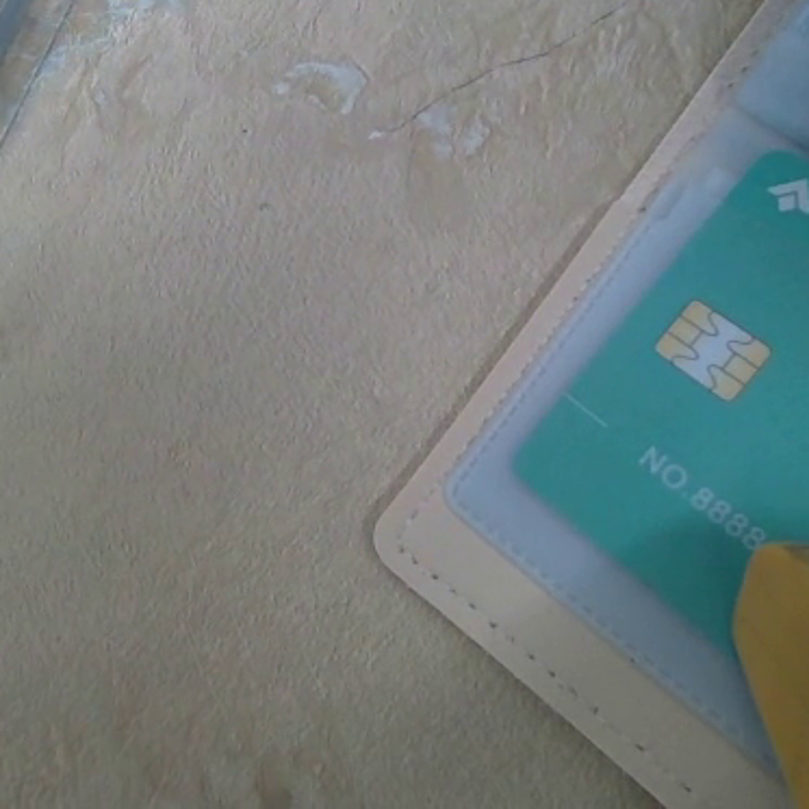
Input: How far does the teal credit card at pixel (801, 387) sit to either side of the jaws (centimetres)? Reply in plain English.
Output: To line the gripper up with the teal credit card at pixel (801, 387), it needs to move 5.8 centimetres right.
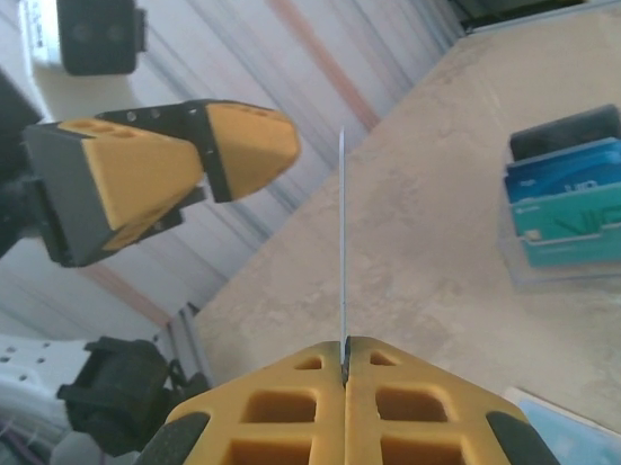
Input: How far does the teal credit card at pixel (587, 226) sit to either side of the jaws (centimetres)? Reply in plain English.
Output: To line the gripper up with the teal credit card at pixel (587, 226), it needs to move 17.7 centimetres right.
